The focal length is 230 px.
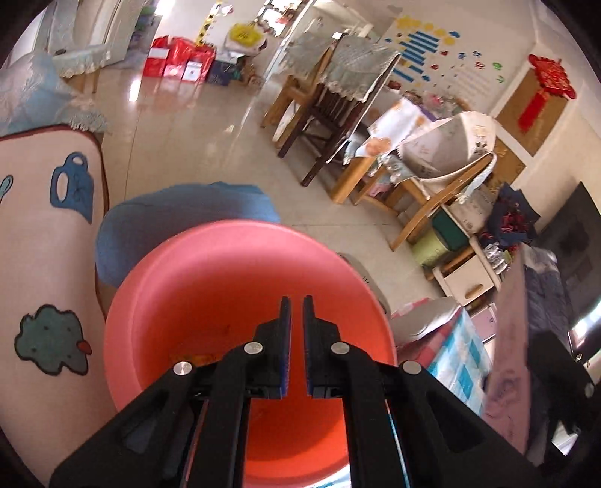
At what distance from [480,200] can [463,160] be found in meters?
0.428

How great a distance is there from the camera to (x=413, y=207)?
1.703 metres

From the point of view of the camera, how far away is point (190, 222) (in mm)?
228

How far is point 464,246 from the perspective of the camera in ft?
4.025

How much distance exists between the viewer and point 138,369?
8.8cm

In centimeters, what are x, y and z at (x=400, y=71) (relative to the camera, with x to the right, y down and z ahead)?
(100.7, -168.3, 158.6)

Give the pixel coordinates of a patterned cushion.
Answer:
(49, 263)

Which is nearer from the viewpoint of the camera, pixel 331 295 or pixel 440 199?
pixel 331 295

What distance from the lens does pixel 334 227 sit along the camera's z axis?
1.249 meters

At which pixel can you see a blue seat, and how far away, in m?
[180,218], 0.222 m

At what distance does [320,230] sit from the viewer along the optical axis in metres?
1.168

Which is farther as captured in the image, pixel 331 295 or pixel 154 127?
pixel 154 127

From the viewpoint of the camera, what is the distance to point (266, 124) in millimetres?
1784

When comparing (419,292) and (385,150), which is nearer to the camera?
(385,150)

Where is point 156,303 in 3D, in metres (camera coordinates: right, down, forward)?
(-0.099, 0.041, 0.137)

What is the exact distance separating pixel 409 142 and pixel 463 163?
1.119 ft

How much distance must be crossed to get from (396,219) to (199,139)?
62.06 inches

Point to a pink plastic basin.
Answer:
[240,263]

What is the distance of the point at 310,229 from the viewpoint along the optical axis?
1.126 m

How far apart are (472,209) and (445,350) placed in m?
1.387
